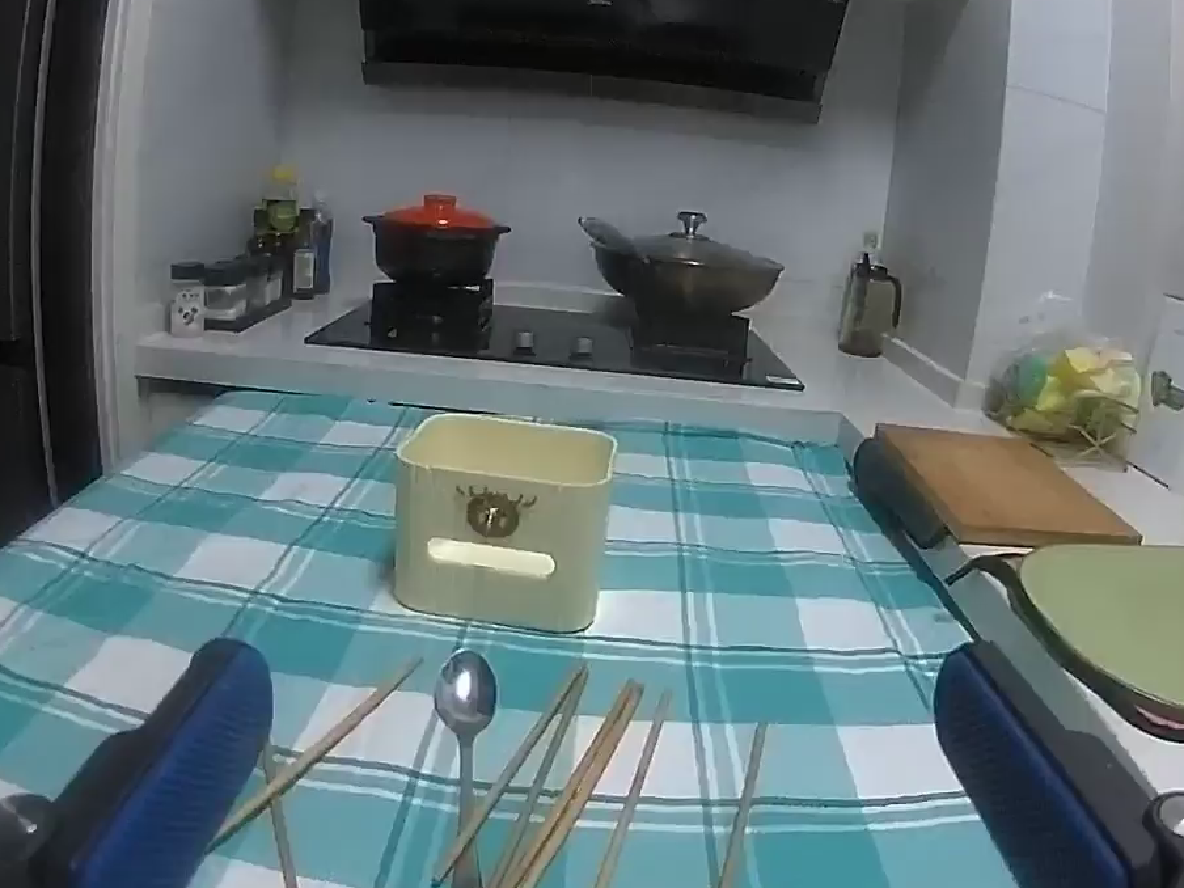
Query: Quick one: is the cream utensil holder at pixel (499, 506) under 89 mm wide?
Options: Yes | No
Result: No
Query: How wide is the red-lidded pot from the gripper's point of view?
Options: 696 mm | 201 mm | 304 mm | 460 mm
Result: 201 mm
